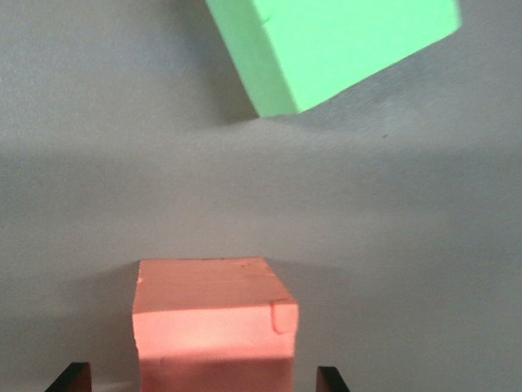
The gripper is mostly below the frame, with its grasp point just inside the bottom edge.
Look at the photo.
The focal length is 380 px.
With respect to the fingers, the green block located at (x=299, y=50) is located on the right.
Distance from the fingertips to the orange block located at (x=216, y=321): 4.3 cm.
The tool-frame vertical offset from the gripper line to the green block located at (x=299, y=50) comes out to 12.5 cm up.
